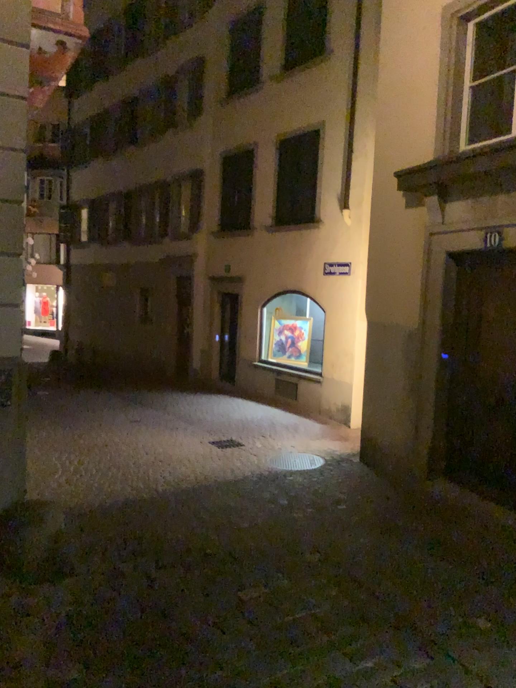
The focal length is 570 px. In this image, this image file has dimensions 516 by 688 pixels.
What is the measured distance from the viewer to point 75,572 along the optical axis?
12.0ft

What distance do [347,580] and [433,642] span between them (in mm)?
740

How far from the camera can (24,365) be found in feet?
12.1

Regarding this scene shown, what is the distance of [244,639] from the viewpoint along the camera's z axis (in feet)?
9.53

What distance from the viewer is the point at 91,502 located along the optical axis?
4.94 m

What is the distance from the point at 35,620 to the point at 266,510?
7.28ft

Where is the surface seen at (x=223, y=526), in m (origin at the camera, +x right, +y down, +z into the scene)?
(-0.27, 1.49, 4.50)

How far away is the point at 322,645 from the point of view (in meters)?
2.88

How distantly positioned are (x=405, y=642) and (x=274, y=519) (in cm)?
185

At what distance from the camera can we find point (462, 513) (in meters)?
4.82

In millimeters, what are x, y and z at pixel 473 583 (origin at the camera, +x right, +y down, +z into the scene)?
(1360, 1553, 3619)

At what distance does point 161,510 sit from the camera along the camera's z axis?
4.81 metres

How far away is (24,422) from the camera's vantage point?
3.63 meters

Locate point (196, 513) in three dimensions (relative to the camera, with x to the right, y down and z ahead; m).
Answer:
(-0.50, 1.47, 4.78)

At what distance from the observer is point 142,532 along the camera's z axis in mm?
4367
